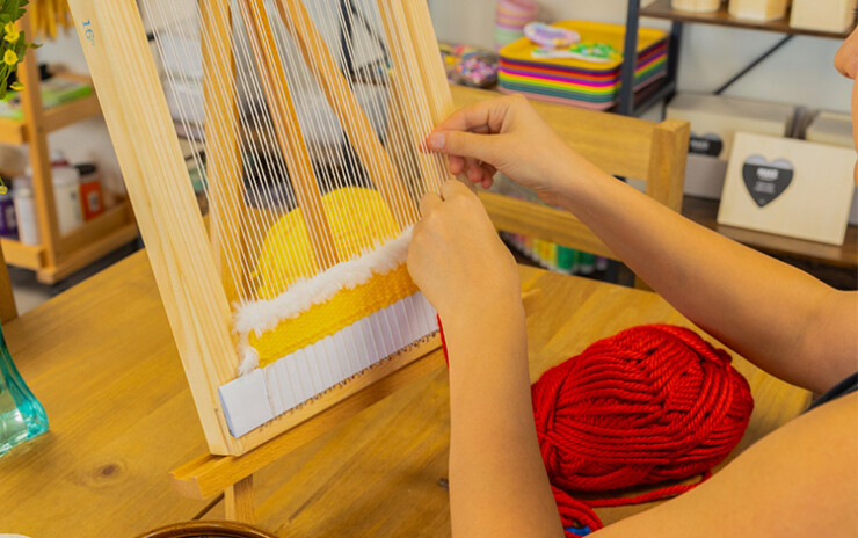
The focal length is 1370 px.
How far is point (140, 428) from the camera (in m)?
1.135
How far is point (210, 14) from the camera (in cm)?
101.1
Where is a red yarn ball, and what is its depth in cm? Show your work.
Location: (638, 417)
Opposite edges: (543, 459), (737, 373)
Apparent span = sqrt((737 - 543)**2 + (459 - 373)**2) = 212 px
Physical span ~ 16.6 cm
Depth = focal length * physical span / apparent span = 1370 * 16.6 / 212 = 107.3 cm
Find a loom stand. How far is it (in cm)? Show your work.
Location: (306, 431)
Opposite edges: (191, 497), (539, 296)
Apparent span = sqrt((539 - 191)**2 + (497 - 296)**2) = 402 px
Physical span ~ 30.5 cm
Depth = focal length * physical span / apparent span = 1370 * 30.5 / 402 = 103.9 cm
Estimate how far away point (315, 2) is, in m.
1.058
